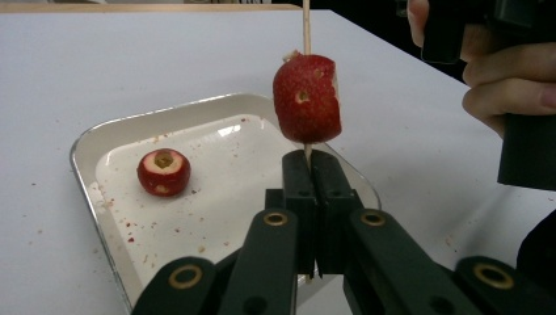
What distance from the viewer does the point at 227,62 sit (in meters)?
0.316

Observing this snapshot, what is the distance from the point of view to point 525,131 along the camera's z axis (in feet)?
0.392

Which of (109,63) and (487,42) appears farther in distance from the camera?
(109,63)

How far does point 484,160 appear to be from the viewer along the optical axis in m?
0.271

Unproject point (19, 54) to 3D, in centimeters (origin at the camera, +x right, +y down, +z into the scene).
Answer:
(-23.1, -9.2, 25.2)

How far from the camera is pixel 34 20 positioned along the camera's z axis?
301 mm

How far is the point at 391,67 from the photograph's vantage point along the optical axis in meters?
0.401

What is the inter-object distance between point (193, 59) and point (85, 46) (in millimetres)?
104

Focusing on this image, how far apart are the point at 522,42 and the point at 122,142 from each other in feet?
0.752

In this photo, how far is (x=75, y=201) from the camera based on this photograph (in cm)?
15.9

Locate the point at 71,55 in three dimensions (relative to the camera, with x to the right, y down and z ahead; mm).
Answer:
(-195, -96, 266)

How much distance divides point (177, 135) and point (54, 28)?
21.8cm

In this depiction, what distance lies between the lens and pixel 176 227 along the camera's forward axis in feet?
0.514

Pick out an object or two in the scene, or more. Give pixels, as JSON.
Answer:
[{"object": "thin wooden skewer", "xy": [304, 25]}]

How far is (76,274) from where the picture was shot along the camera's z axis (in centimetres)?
13.3

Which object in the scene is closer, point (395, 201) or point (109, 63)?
point (395, 201)

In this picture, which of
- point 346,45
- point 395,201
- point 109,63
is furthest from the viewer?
point 346,45

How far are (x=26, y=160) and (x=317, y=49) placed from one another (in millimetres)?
345
